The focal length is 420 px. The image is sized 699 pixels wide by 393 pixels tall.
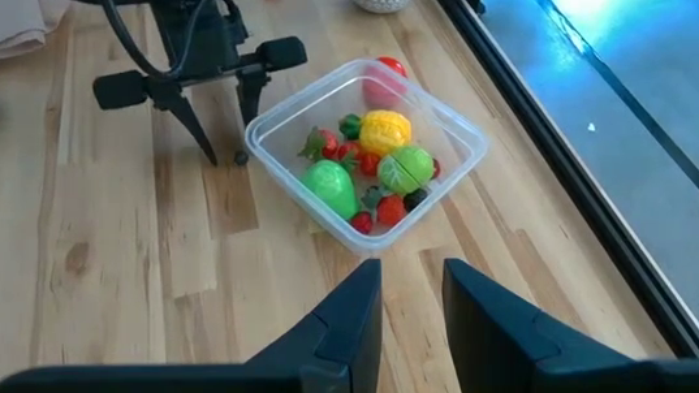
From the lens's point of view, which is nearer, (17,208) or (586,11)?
(17,208)

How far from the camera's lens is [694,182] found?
1.72m

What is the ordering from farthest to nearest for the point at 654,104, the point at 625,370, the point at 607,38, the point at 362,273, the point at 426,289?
the point at 607,38
the point at 654,104
the point at 426,289
the point at 362,273
the point at 625,370

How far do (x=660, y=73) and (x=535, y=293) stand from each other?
95.03 inches

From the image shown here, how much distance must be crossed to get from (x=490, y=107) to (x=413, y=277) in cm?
26.0

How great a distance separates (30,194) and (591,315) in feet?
1.76

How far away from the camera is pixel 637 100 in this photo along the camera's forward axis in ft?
6.58

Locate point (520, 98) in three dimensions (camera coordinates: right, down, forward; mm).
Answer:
(211, -122, 512)

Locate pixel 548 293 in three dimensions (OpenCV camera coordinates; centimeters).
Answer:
(18.8, 9.1, 38.4)

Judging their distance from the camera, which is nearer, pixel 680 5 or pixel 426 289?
pixel 426 289

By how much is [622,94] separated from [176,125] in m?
2.24

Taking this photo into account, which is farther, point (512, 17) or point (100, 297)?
point (512, 17)

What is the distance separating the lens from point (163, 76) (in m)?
0.34

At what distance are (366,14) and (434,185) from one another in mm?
317

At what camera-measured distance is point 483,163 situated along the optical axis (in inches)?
18.49

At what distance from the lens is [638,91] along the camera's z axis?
80.51 inches

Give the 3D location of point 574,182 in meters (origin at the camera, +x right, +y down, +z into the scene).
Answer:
(0.244, -0.015, 0.442)

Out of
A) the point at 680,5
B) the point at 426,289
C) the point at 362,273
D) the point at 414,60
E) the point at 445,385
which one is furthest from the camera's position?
the point at 680,5

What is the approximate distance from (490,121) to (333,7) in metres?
0.29

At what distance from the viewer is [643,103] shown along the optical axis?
6.550 feet

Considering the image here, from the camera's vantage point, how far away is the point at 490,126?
50.2cm

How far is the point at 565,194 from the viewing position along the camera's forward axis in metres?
0.45

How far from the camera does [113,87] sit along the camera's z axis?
1.218ft
